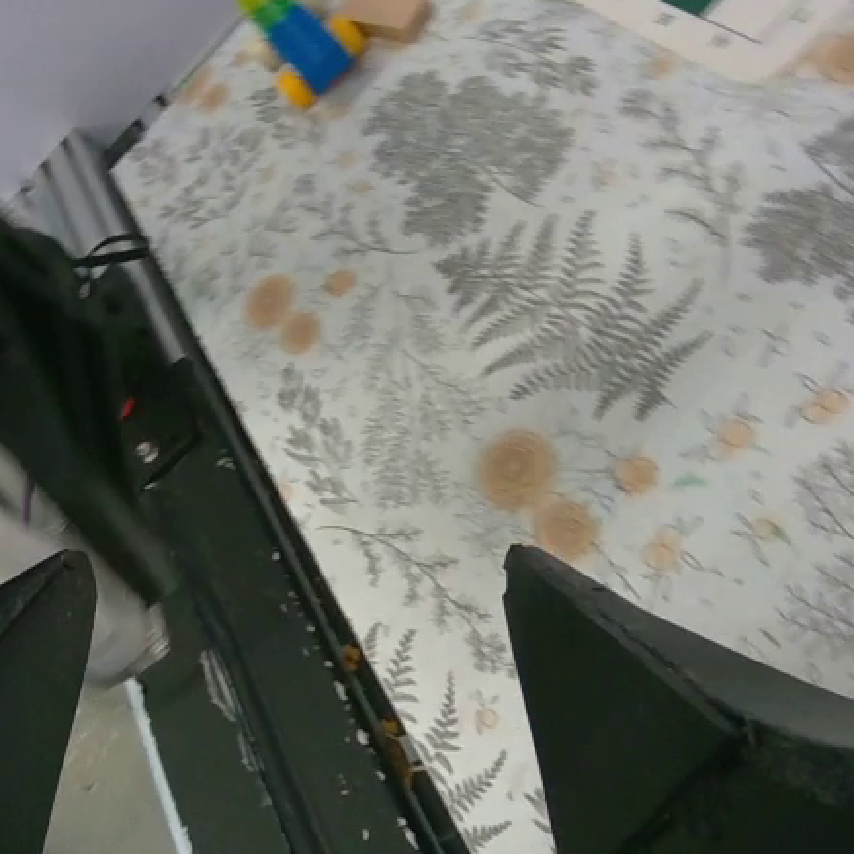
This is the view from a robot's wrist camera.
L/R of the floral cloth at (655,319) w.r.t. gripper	Right.
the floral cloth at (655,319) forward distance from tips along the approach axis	21.7 centimetres.
